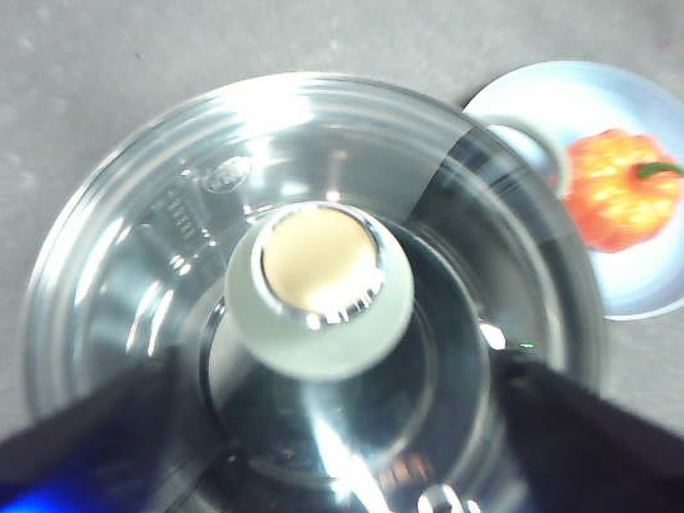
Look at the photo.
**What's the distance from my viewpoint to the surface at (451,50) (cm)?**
~47.4 centimetres

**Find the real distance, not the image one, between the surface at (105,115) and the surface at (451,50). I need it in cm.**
~28.0 centimetres

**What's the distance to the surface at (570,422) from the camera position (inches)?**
~3.1 inches

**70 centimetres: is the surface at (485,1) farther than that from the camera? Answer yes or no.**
no

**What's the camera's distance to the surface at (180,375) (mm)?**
~117 millimetres

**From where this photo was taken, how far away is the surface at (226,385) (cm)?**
~31.0 centimetres

